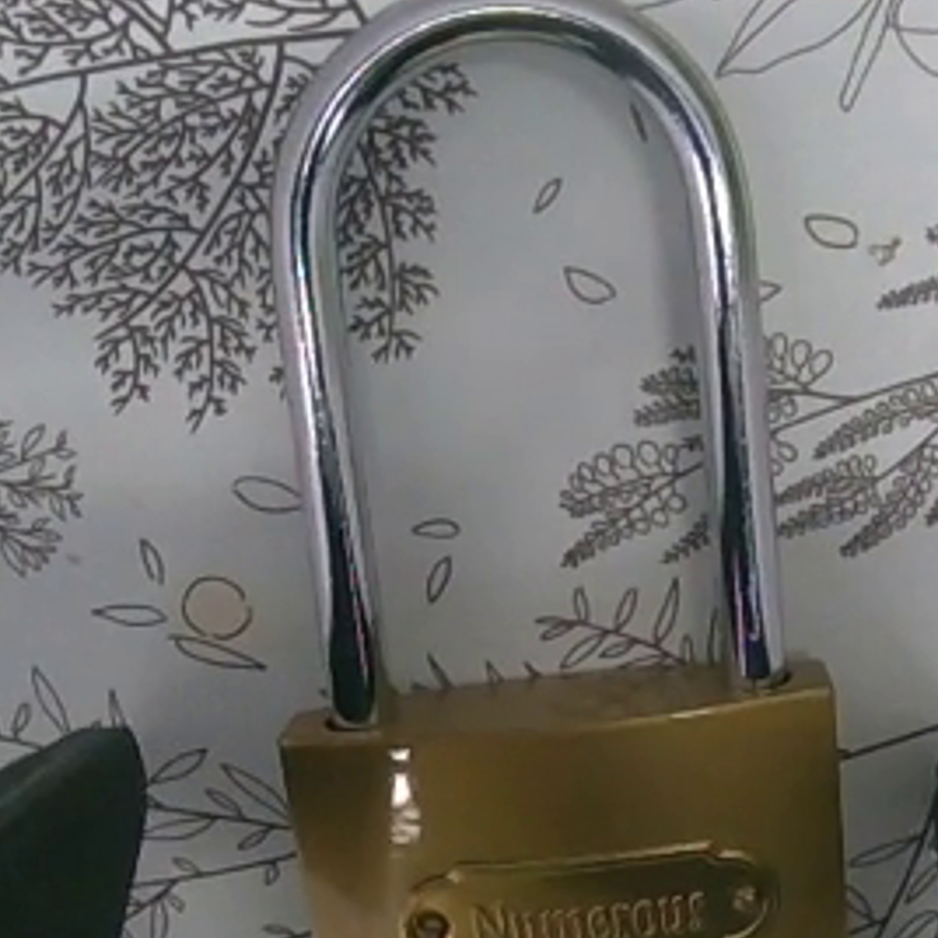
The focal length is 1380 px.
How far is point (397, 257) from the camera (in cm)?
13.9
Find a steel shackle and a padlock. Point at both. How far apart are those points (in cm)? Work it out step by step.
Steel shackle: pixel (498, 5), depth: about 12.9 cm
Padlock: pixel (568, 873), depth: about 13.8 cm
Offset across the image: about 8.4 cm
Depth offset = 13.8 - 12.9 = 0.9 cm
Distance = sqrt(offset across the image^2 + depth offset^2) = sqrt(8.4^2 + 0.9^2) = 8.4 cm
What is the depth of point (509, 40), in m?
0.13
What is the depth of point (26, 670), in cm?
15.2
